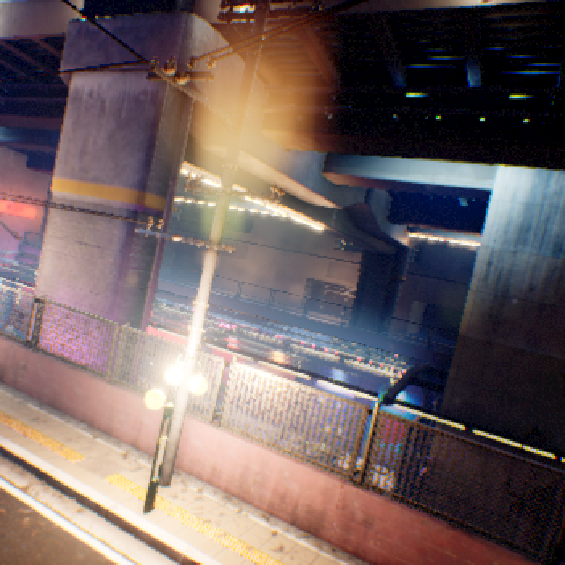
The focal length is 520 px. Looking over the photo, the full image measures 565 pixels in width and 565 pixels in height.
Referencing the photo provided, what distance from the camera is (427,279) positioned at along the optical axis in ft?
166

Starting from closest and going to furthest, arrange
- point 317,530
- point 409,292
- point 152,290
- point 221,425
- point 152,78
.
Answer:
point 152,78 → point 317,530 → point 221,425 → point 152,290 → point 409,292

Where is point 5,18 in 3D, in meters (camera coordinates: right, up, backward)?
(-8.81, 8.42, -15.28)

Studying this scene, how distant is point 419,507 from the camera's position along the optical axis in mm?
7592

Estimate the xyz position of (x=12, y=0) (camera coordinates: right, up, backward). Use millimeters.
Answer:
(-8536, 8909, -15184)

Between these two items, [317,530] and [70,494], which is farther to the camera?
[317,530]

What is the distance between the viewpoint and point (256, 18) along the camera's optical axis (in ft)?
27.1

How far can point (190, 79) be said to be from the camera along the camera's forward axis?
665cm

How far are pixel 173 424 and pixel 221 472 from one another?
49.3 inches

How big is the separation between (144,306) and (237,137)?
20.5ft

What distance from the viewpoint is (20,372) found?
431 inches

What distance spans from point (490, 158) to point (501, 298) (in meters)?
5.34

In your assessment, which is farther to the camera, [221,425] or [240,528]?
[221,425]

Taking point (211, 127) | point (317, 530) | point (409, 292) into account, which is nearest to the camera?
point (317, 530)

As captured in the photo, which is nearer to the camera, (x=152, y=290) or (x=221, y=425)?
(x=221, y=425)

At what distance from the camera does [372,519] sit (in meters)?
7.85

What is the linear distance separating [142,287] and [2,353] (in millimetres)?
3666

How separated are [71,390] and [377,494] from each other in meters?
6.34

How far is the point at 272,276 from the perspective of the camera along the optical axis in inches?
2233

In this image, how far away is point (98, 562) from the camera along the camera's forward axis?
6.39m

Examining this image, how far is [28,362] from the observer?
10862 mm

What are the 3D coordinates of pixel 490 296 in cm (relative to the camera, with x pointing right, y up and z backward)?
(656, -48, -1795)

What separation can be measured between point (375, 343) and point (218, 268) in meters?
31.4
